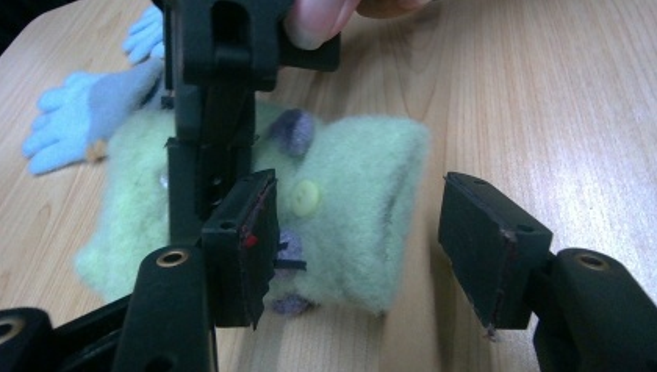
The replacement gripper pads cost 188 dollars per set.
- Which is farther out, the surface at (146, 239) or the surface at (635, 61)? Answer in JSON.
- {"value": "surface at (635, 61)"}
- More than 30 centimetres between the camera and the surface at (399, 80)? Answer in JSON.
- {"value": false}
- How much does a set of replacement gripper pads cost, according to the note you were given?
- 188 dollars
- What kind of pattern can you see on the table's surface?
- The table has a light wood-grain pattern.
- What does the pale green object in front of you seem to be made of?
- It seems to be made of soft, fuzzy fabric, like felt or wool.
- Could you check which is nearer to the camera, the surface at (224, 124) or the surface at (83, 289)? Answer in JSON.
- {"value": "surface at (224, 124)"}
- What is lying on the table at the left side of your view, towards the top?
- Light blue gloves
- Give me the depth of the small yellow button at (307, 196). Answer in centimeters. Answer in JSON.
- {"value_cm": 9.8}
